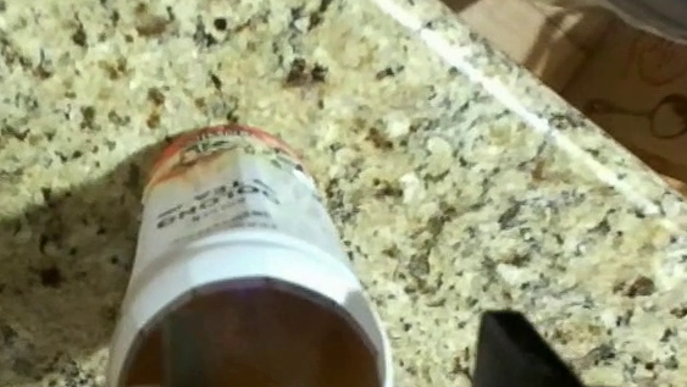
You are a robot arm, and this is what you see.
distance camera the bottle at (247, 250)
Along the camera's viewing axis, the bottle at (247, 250) is 0.188 m out.
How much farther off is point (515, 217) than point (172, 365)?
Depth-wise, point (515, 217) exceeds point (172, 365) by 0.193 m.
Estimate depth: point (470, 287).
The picture puts point (470, 287) at a depth of 0.366 m.
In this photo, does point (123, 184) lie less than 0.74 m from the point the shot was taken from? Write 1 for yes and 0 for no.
1
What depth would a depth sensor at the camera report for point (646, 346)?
The camera is separated from point (646, 346) by 0.384 m.
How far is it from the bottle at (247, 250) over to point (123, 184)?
The vector from the bottle at (247, 250) to point (123, 184) has a length of 0.160 m.
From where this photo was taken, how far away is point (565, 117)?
From the lens, point (565, 117) is about 0.358 m away.
